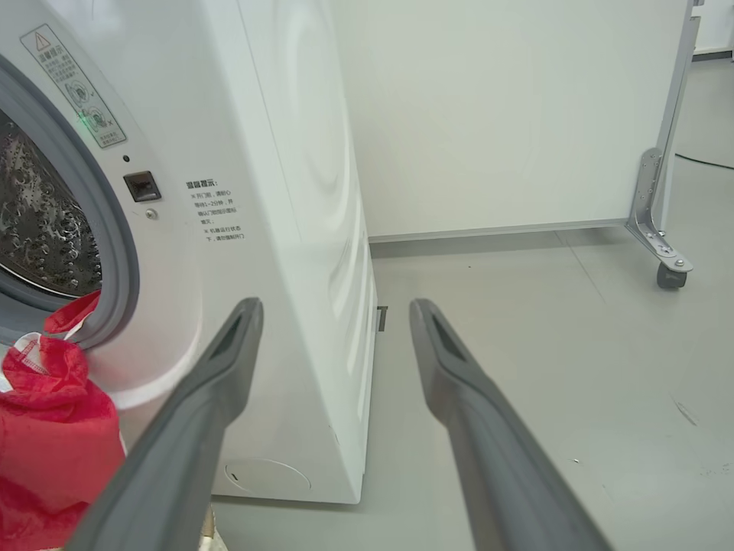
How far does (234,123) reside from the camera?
0.21 m

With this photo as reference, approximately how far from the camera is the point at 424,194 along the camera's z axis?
0.85 metres

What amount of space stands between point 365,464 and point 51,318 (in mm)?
434

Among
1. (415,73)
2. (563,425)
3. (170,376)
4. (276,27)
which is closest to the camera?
(276,27)

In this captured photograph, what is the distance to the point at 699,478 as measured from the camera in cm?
46.4

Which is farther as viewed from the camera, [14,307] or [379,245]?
[379,245]

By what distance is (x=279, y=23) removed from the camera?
29.1 centimetres

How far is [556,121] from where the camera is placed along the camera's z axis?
2.497ft

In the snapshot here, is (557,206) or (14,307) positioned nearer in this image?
(14,307)

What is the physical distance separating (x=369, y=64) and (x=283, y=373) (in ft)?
2.05

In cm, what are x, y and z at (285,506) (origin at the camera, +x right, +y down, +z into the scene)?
(-11.1, 31.3, 47.7)

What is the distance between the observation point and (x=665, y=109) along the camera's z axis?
0.74 m

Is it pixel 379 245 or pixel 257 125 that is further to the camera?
pixel 379 245

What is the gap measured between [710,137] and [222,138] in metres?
1.73

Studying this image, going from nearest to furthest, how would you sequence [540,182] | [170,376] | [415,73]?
[170,376], [415,73], [540,182]

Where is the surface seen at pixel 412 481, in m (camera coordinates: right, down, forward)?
(0.060, 0.277, 0.497)

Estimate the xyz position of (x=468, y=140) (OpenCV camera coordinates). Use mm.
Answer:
(192, -266, 785)

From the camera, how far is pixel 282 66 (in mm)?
292

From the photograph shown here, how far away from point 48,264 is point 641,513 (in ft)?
2.46

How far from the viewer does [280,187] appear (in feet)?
0.88

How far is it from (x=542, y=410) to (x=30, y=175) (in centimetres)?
71.0

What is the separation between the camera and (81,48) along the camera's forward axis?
20.0 centimetres

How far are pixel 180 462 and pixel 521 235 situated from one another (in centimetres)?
103.2
